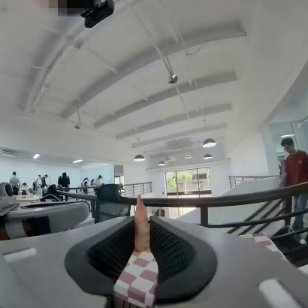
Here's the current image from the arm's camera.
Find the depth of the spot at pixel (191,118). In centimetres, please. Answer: 420 cm
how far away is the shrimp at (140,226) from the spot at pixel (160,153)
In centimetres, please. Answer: 646 cm
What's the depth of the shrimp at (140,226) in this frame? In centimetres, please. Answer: 9 cm
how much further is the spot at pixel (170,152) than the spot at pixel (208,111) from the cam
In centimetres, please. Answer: 248 cm
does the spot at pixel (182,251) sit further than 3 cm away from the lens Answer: Yes
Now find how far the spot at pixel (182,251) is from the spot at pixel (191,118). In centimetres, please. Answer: 461 cm
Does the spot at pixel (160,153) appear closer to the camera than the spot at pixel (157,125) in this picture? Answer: No
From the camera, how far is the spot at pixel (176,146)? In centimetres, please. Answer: 616 cm
